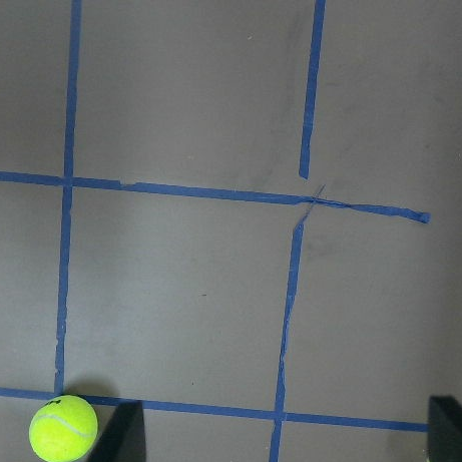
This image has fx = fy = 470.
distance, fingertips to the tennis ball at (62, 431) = 37.7 cm
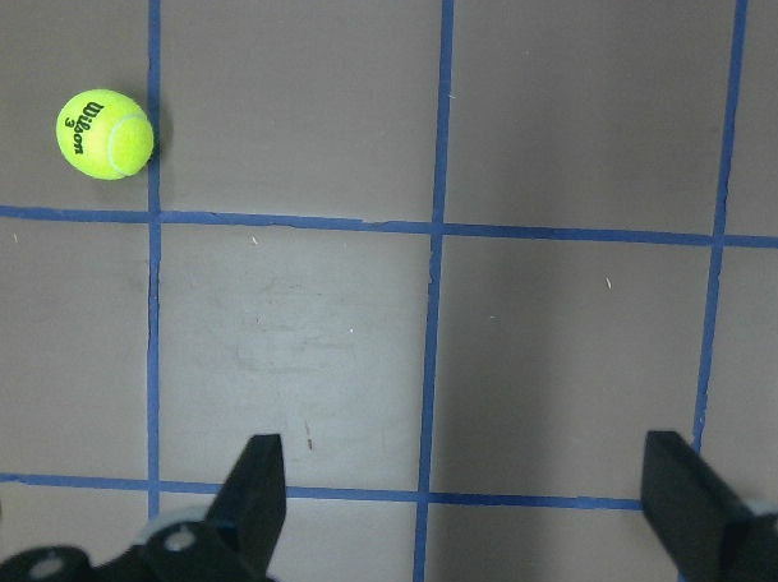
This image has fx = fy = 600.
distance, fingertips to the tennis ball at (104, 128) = 40.8 cm
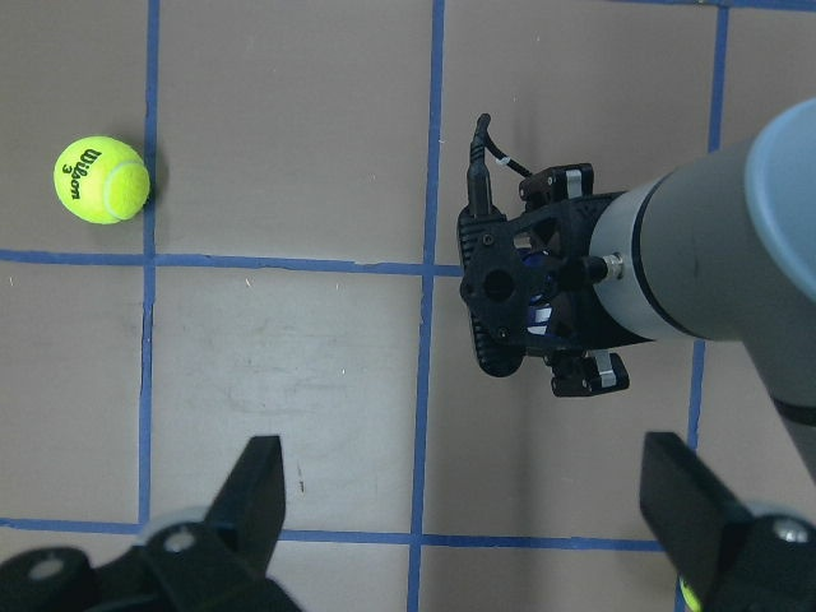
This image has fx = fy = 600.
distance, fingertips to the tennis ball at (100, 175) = 40.6 cm
